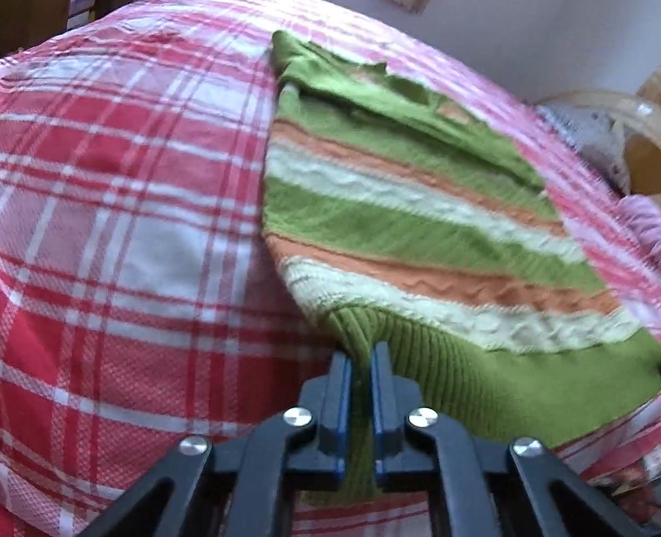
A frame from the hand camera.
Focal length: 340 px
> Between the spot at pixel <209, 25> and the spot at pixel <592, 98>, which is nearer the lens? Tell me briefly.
The spot at pixel <209, 25> is closest.
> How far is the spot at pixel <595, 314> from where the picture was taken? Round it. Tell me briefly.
The depth is 29cm.
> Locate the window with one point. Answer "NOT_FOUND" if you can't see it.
NOT_FOUND
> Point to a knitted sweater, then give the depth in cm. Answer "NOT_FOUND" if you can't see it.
<414, 227>, 24cm
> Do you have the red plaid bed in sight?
yes
